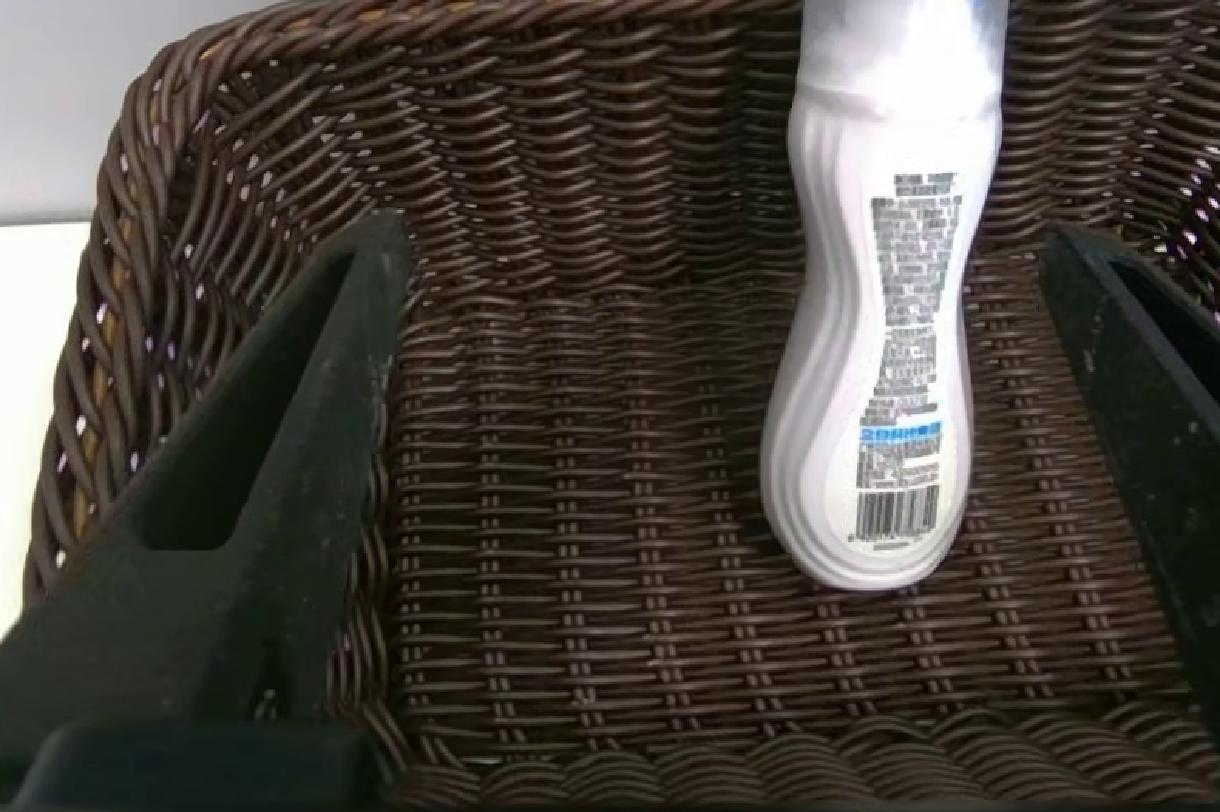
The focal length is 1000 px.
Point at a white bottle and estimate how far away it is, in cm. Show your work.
Position in the image: (894, 124)
Edge pixels: (804, 224), (972, 238)
Size in the image = sqrt((972 - 804)**2 + (238 - 224)**2) = 169 px
Physical size ~ 3.4 cm
Depth = focal length * physical size / size in the image = 1000 * 3.4 / 169 = 20.1 cm
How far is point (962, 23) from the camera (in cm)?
19.1
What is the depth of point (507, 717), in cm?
24.5
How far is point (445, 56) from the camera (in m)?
0.237
